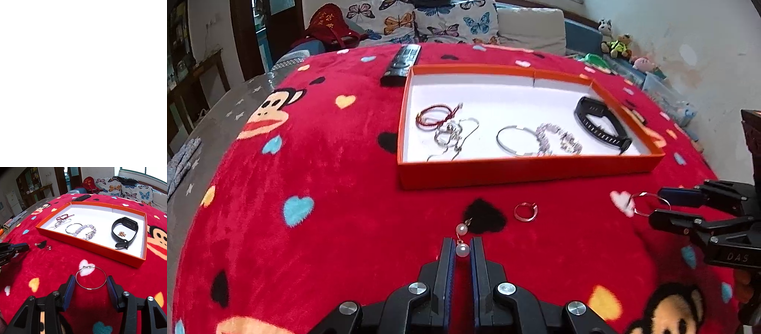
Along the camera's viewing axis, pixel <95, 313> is 9.9 cm out.
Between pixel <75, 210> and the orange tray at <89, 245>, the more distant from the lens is pixel <75, 210>.
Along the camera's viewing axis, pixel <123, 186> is 108.5 cm out.
